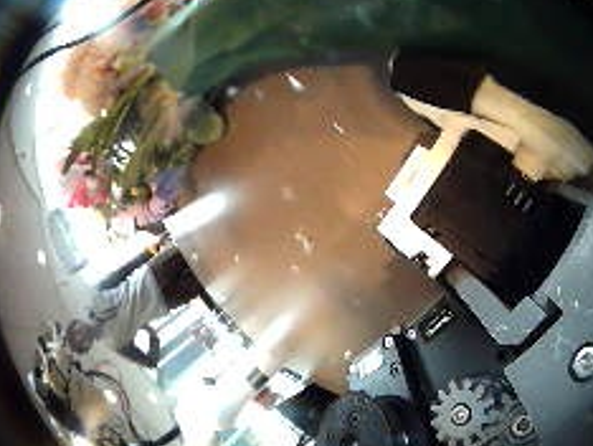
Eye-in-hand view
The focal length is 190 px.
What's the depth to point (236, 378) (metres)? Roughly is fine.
0.36 m from the camera.
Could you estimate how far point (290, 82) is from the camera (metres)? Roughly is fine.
Somewhere near 0.08 m.
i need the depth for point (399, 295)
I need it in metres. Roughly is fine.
I'd estimate 0.09 m.
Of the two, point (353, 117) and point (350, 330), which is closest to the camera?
Point (353, 117) is the nearer one.
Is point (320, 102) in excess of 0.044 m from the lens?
yes
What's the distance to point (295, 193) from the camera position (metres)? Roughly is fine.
Roughly 0.11 m from the viewpoint.
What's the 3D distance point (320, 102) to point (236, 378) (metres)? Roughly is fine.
approx 0.52 m
